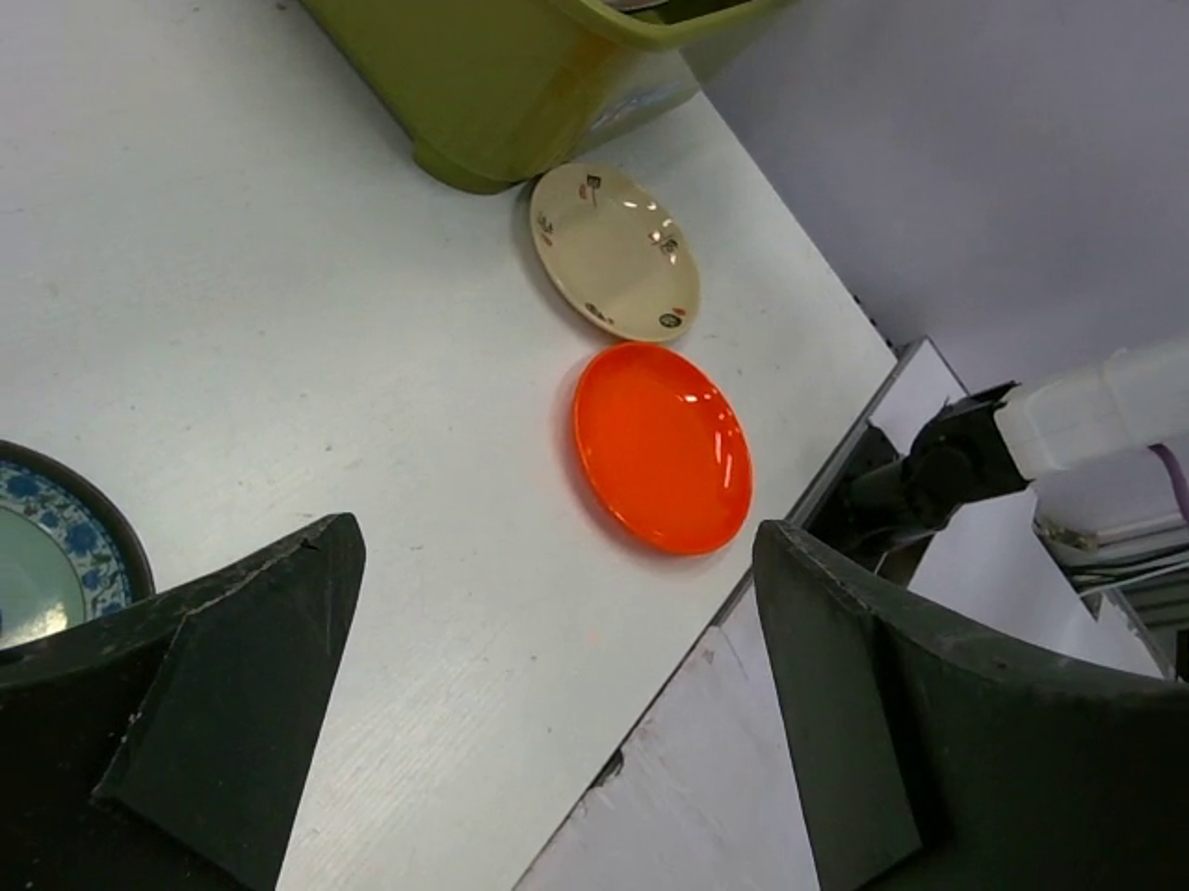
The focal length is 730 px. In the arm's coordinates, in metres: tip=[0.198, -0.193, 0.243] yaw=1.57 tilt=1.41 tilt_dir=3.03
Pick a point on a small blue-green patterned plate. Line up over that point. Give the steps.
Small blue-green patterned plate: pixel (71, 555)
Where the gripper would land: (279, 696)
Gap right in the picture: about -0.092 m
Gap up in the picture: about 0.044 m
Picture right, in the arm's axes = (cos(yaw), sin(yaw)) = (cos(1.57), sin(1.57)) = (0.001, 1.000)
Picture up, in the arm's axes = (-sin(yaw), cos(yaw)) = (-1.000, 0.001)
Move = gap right * picture right + gap up * picture up = -0.092 * (0.001, 1.000) + 0.044 * (-1.000, 0.001) = (-0.044, -0.092) m
New position = tip + move = (0.198, -0.193) + (-0.044, -0.092) = (0.154, -0.285) m
Distance to move = sqrt((-0.044)^2 + (-0.092)^2) = 0.102 m
Already lined up (within 0.02 m)? 0.102 >= 0.02, so no
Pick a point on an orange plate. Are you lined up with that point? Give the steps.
Orange plate: pixel (658, 435)
Where the gripper would land: (279, 696)
Gap right in the picture: about 0.211 m
Gap up in the picture: about 0.191 m
Picture right, in the arm's axes = (cos(yaw), sin(yaw)) = (cos(1.57), sin(1.57)) = (0.001, 1.000)
Picture up, in the arm's axes = (-sin(yaw), cos(yaw)) = (-1.000, 0.001)
Move = gap right * picture right + gap up * picture up = 0.211 * (0.001, 1.000) + 0.191 * (-1.000, 0.001) = (-0.191, 0.211) m
New position = tip + move = (0.198, -0.193) + (-0.191, 0.211) = (0.007, 0.018) m
Distance to move = sqrt((-0.191)^2 + 0.211^2) = 0.285 m
Lined up (within 0.02 m)? 0.285 >= 0.02, so no
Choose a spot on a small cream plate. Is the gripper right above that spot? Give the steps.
Small cream plate: pixel (614, 249)
Where the gripper would land: (279, 696)
Gap right in the picture: about 0.174 m
Gap up in the picture: about 0.338 m
Picture right, in the arm's axes = (cos(yaw), sin(yaw)) = (cos(1.57), sin(1.57)) = (0.001, 1.000)
Picture up, in the arm's axes = (-sin(yaw), cos(yaw)) = (-1.000, 0.001)
Move = gap right * picture right + gap up * picture up = 0.174 * (0.001, 1.000) + 0.338 * (-1.000, 0.001) = (-0.338, 0.174) m
New position = tip + move = (0.198, -0.193) + (-0.338, 0.174) = (-0.140, -0.019) m
Distance to move = sqrt((-0.338)^2 + 0.174^2) = 0.380 m
Lined up (within 0.02 m)? 0.380 >= 0.02, so no
